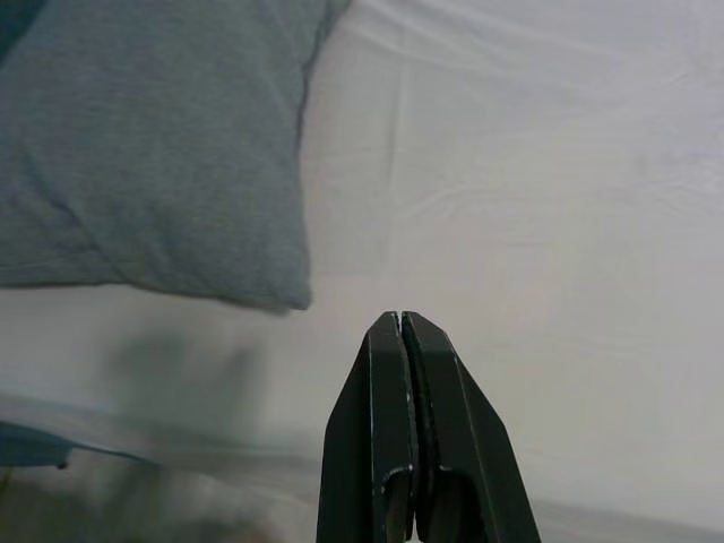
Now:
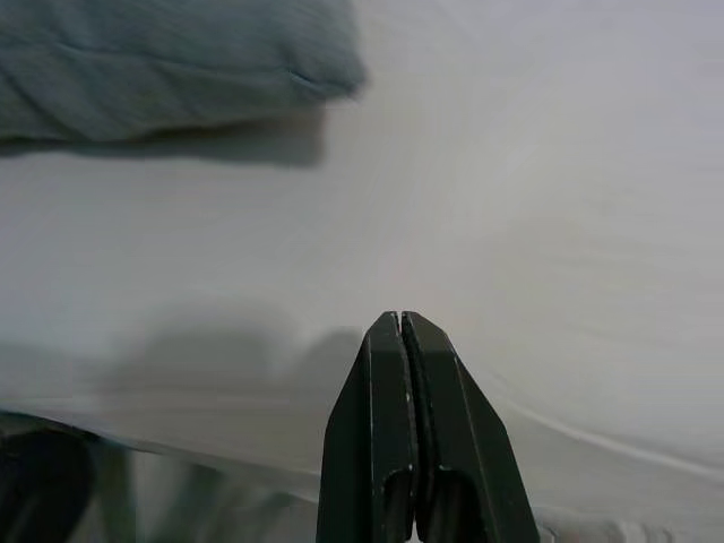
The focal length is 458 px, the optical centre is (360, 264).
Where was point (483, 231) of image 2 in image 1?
hidden
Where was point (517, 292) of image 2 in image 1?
hidden
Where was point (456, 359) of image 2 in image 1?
on the gripper
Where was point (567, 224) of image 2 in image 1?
hidden
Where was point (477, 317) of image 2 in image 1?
hidden
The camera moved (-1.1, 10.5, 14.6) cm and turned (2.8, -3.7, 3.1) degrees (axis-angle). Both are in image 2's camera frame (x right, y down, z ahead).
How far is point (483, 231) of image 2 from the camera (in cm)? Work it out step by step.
In image 1: hidden, so can't triangulate
Depth ≈ 16.6 cm
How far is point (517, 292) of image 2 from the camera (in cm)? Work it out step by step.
In image 1: hidden, so can't triangulate
Depth ≈ 15.6 cm
